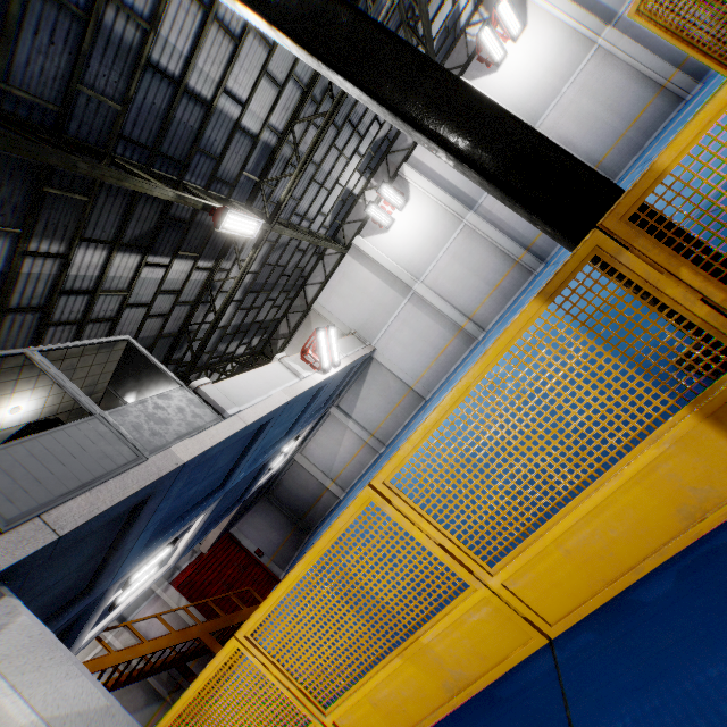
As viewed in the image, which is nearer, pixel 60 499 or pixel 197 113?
pixel 60 499

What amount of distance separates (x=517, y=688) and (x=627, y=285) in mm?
2891

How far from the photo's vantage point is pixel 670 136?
11484 mm

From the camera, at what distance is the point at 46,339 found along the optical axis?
29.6ft

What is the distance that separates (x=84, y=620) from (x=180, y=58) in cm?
1199

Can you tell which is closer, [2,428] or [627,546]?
[627,546]

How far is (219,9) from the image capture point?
23.8 feet

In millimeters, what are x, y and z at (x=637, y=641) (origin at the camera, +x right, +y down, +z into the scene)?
(1408, 1425, 1865)

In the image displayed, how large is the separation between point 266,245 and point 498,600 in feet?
47.0

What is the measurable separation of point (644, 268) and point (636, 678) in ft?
6.54

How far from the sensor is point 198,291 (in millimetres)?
12750

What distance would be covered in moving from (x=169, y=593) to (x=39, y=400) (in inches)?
489

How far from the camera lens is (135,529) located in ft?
22.0

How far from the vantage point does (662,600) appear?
190cm

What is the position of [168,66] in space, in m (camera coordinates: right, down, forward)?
(-3.85, -5.86, 7.18)

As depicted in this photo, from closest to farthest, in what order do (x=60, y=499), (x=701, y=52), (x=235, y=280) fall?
(x=701, y=52), (x=60, y=499), (x=235, y=280)

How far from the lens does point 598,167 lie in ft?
49.7

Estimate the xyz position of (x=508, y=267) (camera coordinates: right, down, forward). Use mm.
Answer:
(6686, -4431, 16781)

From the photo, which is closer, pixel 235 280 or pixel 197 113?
pixel 197 113

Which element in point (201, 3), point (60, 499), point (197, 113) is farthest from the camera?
point (197, 113)

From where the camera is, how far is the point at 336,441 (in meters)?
21.2

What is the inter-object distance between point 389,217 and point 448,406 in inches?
669

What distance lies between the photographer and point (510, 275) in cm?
1683
